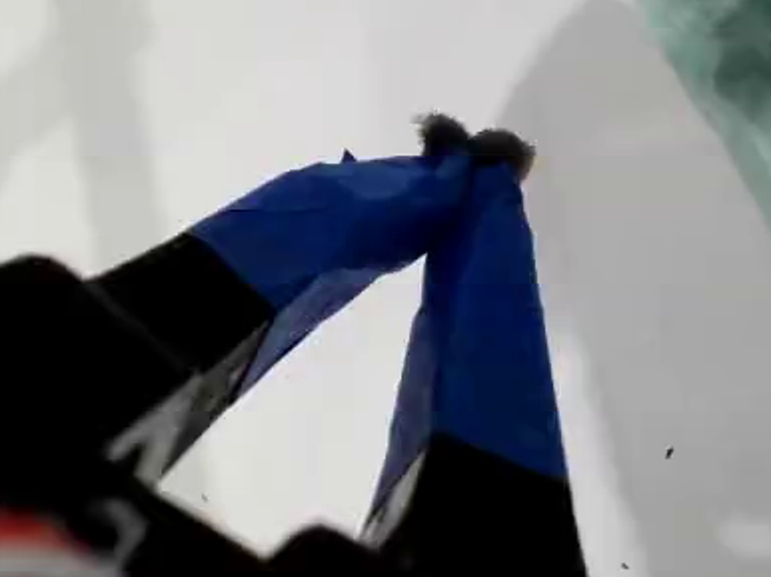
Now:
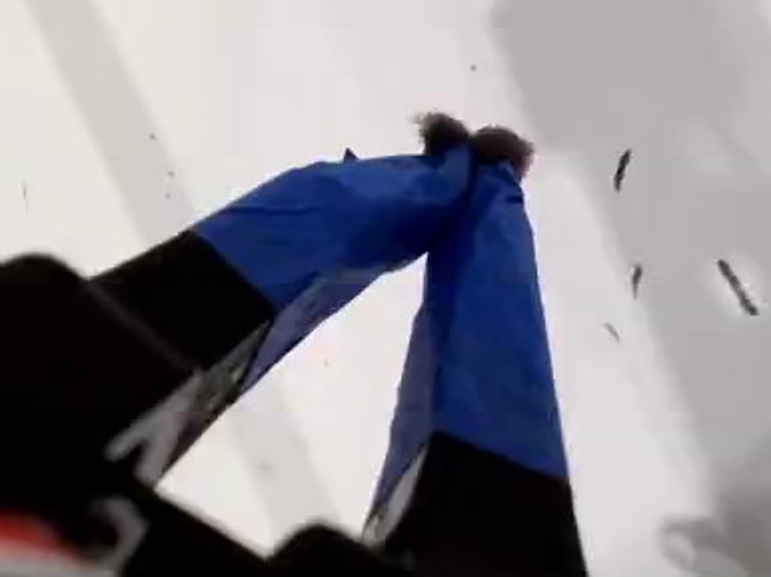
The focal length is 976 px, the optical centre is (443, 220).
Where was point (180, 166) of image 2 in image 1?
[203, 499]
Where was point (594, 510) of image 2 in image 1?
out of view
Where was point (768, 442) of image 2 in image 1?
out of view
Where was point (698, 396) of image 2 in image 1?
out of view
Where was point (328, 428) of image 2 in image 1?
out of view
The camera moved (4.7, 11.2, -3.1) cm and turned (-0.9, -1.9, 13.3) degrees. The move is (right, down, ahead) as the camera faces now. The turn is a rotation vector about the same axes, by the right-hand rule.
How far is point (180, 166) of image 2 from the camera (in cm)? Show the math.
In image 1: (203, 499)
Lens distortion: small
Corrected for the turn = (203, 499) rotated by (0.9, 1.9, -13.3) degrees = (306, 524)
Shift in y = 524 - 166 = 358 px
Pixels from centre = 524 - 220 = 304 px
Depth = (focal length * move down - pixels from centre * move ahead) / shift = (976 * 11.2 - 304 * (-3.1)) / 358 = (10931.2 - (-942.4)) / 358 = 11873.6 / 358 = 33.2 cm
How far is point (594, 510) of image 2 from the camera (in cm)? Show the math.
In image 1: out of view, so can't triangulate
Depth by eye ≈ 28.7 cm
